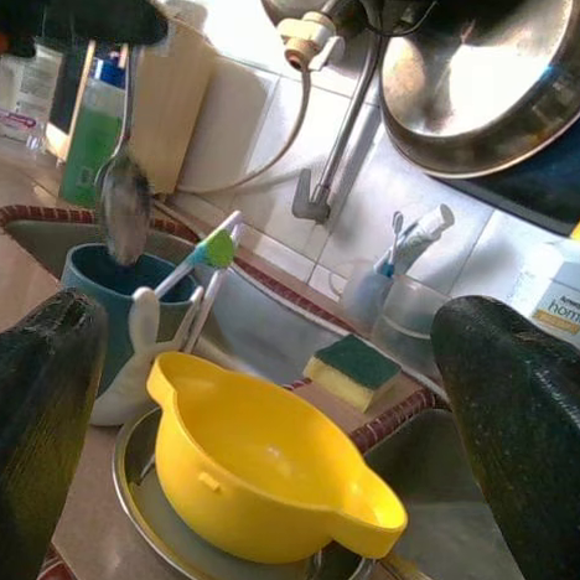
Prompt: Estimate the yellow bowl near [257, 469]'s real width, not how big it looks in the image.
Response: Close to 117 millimetres.

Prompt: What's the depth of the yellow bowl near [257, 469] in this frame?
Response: The depth is 274 millimetres.

